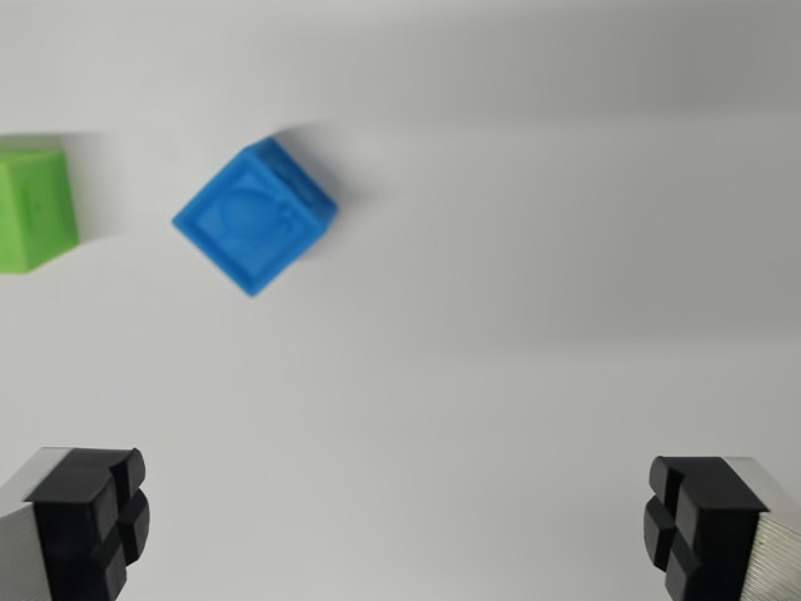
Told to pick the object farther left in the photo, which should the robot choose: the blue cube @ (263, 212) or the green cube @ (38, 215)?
The green cube.
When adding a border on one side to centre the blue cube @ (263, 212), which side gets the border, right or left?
Left.
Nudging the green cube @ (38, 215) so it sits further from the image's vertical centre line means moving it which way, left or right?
Left.
